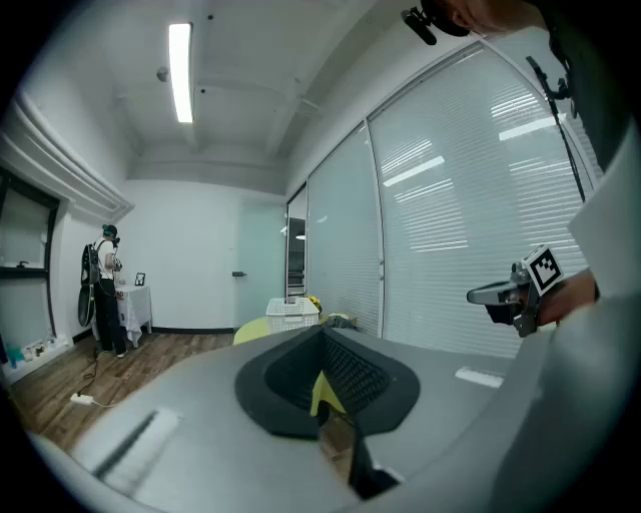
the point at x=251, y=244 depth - 2.53 m.
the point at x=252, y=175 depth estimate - 2.67 m.
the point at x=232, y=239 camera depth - 2.38 m.
